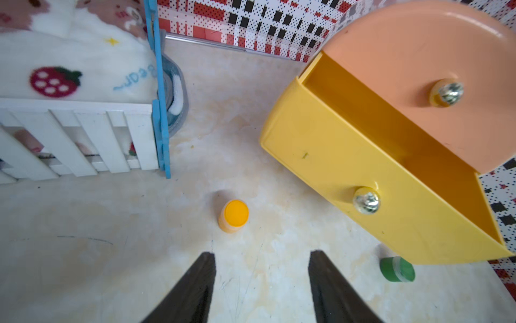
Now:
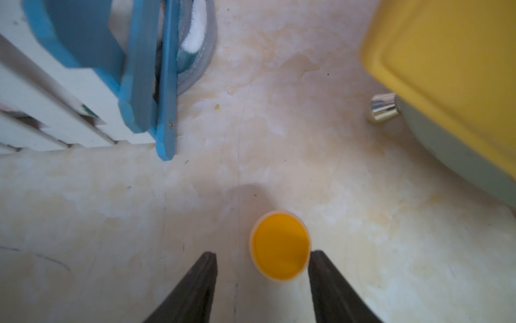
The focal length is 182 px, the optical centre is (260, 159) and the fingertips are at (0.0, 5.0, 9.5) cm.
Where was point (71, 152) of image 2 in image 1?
[99, 176]
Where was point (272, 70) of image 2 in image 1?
[223, 125]
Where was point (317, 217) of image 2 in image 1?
[251, 204]
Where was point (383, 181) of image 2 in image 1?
[282, 185]
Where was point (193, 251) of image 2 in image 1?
[187, 227]
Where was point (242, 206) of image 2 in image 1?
[211, 201]
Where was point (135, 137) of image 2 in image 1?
[148, 166]
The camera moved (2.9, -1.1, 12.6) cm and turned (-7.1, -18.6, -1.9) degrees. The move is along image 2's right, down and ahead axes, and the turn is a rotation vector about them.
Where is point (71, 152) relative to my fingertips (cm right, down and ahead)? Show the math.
Match in image 1: (99, 176)
Lens distortion: small
With the camera's turn undone = (99, 176) rotated by (7.1, 18.6, 1.9) degrees = (183, 149)
Parallax in x = 183 - 71 = 112 px
Pixels from centre = 183 - 260 = -77 px
Depth = (focal length · move right - pixels from centre · move ahead) / parallax = (182 · 2.9 - (-77) · 12.6) / 112 = (527.8 - (-970.2)) / 112 = 1498 / 112 = 13.4 cm
Right of the camera = (x - centre x) · depth / focal length = (71 - 260) · 13.4 / 182 = -13.9 cm
Down from the camera = (y - centre y) · depth / focal length = (152 - 159) · 13.4 / 182 = -0.5 cm
From the fingertips = (right, down, depth) - fingertips = (-13.9, -0.5, 13.4) - (0.0, 5.0, 9.5) = (-13.9, -5.5, 3.9) cm
Between the fingers? no
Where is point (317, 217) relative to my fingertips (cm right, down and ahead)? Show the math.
Match in image 1: (251, 204)
Lens distortion: small
With the camera's turn undone = (251, 204) rotated by (7.1, 18.6, 1.9) degrees = (310, 182)
Parallax in y = 182 - 217 = -35 px
Pixels from centre = 182 - 159 = 23 px
Depth = (focal length · move down - pixels from centre · move ahead) / parallax = (182 · (-1.1) - 23 · 12.6) / (-35) = (-200.2 - 289.8) / (-35) = -490 / (-35) = 14.0 cm
Right of the camera ≈ 4.4 cm
Down from the camera ≈ 4.2 cm
From the fingertips = (right, down, depth) - fingertips = (4.4, 4.2, 14.0) - (0.0, 5.0, 9.5) = (4.4, -0.8, 4.5) cm
Between the fingers? no
